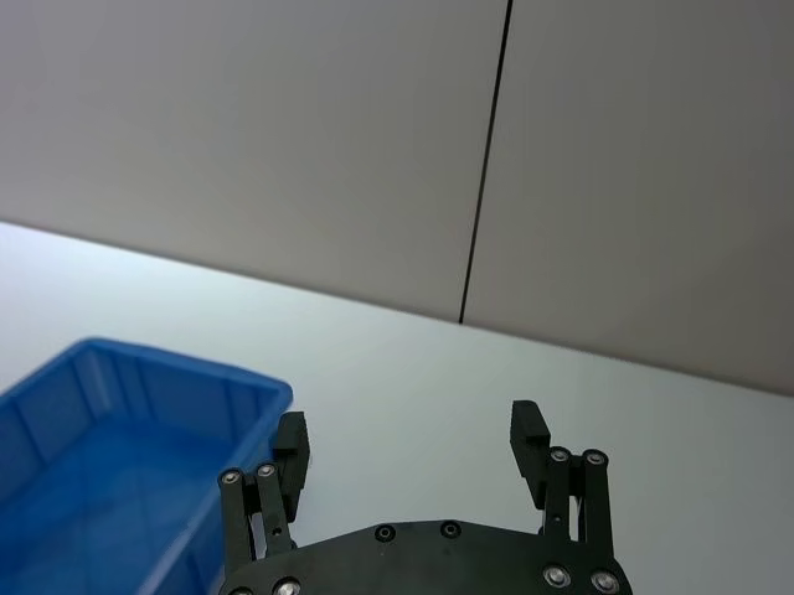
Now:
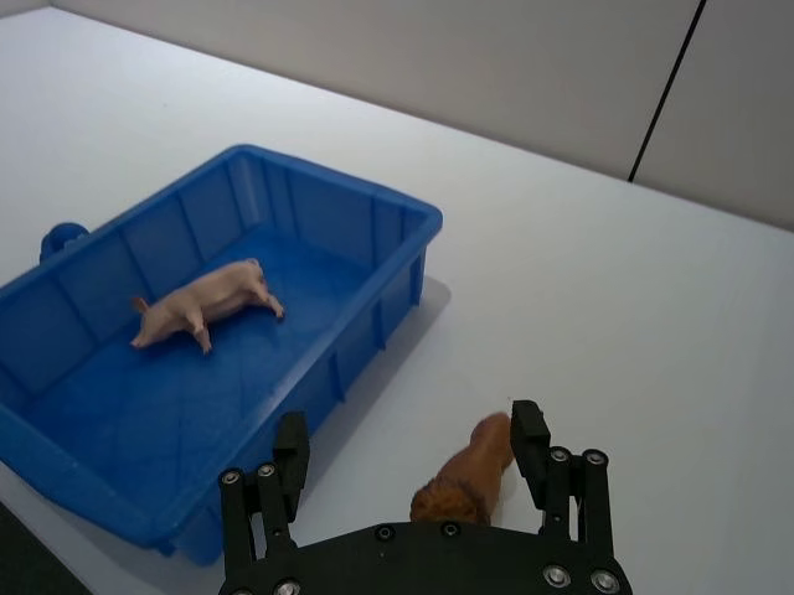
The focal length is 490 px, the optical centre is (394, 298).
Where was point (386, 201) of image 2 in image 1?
[238, 382]
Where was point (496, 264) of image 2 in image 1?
[353, 420]
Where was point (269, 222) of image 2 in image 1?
[123, 409]
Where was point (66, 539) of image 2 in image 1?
out of view
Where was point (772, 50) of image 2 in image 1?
[536, 223]
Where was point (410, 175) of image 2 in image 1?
[267, 340]
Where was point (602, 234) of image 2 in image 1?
[443, 376]
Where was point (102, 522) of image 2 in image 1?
out of view
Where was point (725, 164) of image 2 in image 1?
[528, 304]
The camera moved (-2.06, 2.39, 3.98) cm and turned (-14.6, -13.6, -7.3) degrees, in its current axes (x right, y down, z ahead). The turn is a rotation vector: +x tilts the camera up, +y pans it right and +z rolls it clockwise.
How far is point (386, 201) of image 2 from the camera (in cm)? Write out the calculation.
Same point in image 1: (238, 382)
Lens distortion: small
Corrected for the turn = (238, 382) rotated by (14.6, 13.6, 7.3) degrees = (359, 243)
Disparity in y = 243 - 201 = 42 px
Pixels from centre = 243 - 298 = -55 px
Depth = (focal length * move down - pixels from centre * move ahead) / disparity = (490 * 2.39 - (-55) * 3.98) / 42 = (1171.1 - (-218.9)) / 42 = 1390 / 42 = 33.1 cm
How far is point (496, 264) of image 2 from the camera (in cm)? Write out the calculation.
Same point in image 1: (353, 420)
Lens distortion: small
Corrected for the turn = (353, 420) rotated by (14.6, 13.6, 7.3) degrees = (463, 294)
Disparity in x = 463 - 496 = -33 px
Pixels from centre = 463 - 394 = 69 px
Depth = (focal length * move right - pixels from centre * move ahead) / disparity = (490 * (-2.06) - 69 * 3.98) / (-33) = (-1009.4 - 274.62) / (-33) = -1284.02 / (-33) = 38.9 cm
